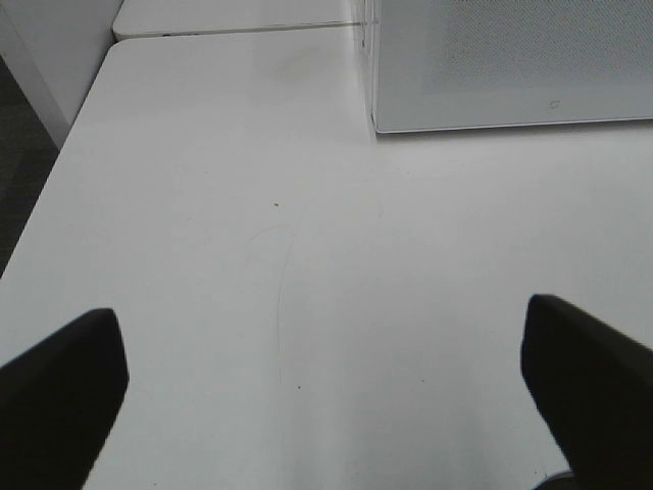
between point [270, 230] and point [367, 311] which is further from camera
Point [270, 230].
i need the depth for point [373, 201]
19.3 inches.
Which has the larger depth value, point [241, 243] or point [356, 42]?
Point [356, 42].
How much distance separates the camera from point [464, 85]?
19.2 inches.
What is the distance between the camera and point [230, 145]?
22.0 inches.
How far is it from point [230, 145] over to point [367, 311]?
10.1 inches.
